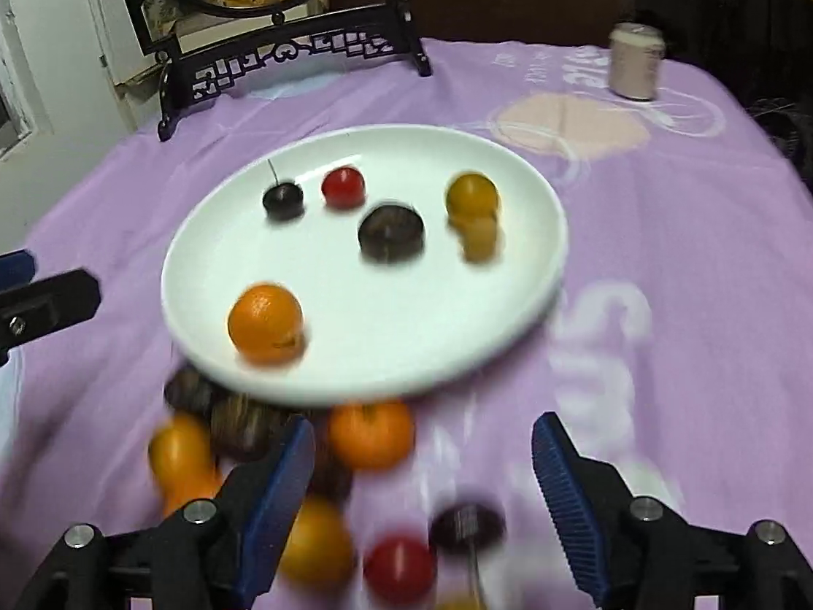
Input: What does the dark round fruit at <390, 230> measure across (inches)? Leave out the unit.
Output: 1.6
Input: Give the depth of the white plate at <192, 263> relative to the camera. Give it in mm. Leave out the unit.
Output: 274
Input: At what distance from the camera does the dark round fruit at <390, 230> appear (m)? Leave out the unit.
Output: 0.268
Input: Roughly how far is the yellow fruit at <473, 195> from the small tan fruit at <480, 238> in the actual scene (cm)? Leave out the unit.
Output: 2.8
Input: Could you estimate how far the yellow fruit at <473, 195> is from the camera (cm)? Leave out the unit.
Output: 27.7
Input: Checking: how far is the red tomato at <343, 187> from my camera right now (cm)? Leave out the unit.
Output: 30.8
